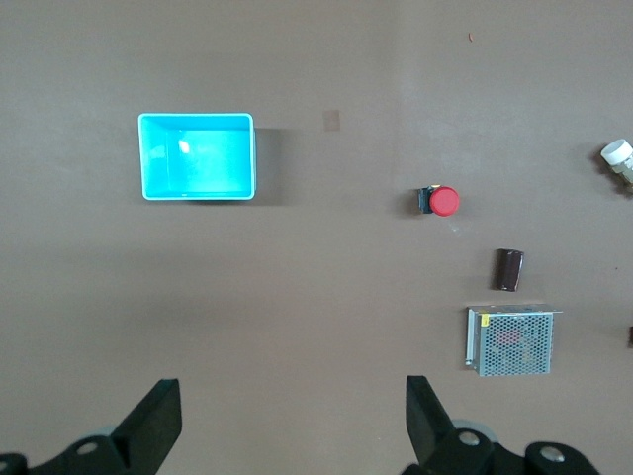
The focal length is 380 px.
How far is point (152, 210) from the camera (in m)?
0.56
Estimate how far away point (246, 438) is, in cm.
61.7
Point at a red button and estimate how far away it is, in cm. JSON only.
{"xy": [445, 198], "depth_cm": 49.5}
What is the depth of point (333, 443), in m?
0.62
